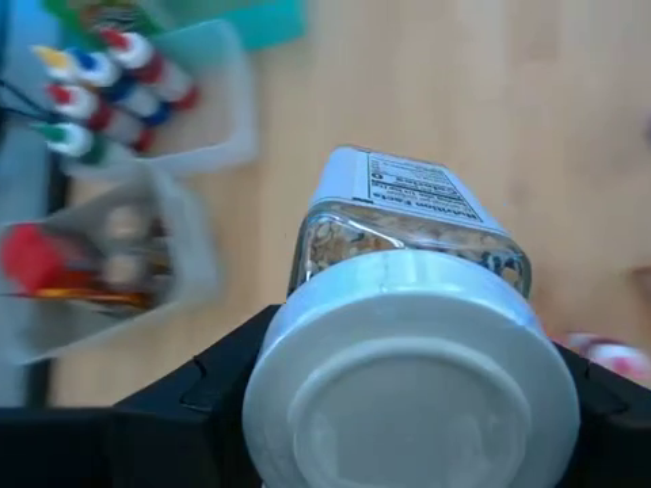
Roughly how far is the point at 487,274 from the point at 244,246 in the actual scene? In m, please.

Around 0.39 m, point to point.

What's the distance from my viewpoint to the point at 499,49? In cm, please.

It's 40 cm away.

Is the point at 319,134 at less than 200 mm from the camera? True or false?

False.

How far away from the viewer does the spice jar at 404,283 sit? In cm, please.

It's about 6 cm away.

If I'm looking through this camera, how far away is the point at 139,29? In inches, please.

About 17 in from the camera.

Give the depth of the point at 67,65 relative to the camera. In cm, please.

I'd say 41 cm.

